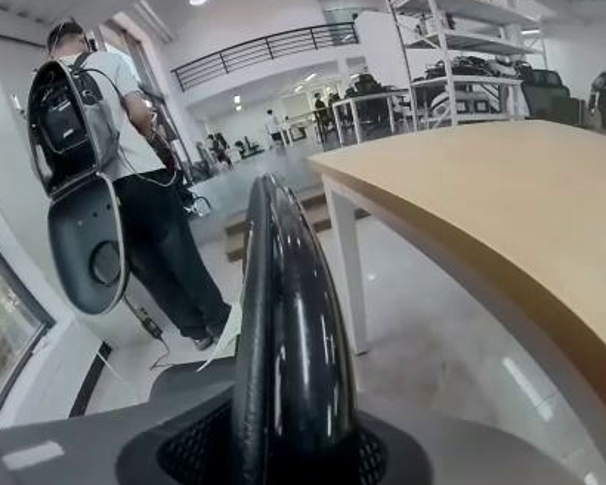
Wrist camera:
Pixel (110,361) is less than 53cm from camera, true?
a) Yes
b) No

b

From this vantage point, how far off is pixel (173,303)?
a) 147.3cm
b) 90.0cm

b

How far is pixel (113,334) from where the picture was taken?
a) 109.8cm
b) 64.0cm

a

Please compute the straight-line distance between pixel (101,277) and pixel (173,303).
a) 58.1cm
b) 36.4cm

b

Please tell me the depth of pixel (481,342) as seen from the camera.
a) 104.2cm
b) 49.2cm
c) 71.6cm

c

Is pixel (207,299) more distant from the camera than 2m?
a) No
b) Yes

a

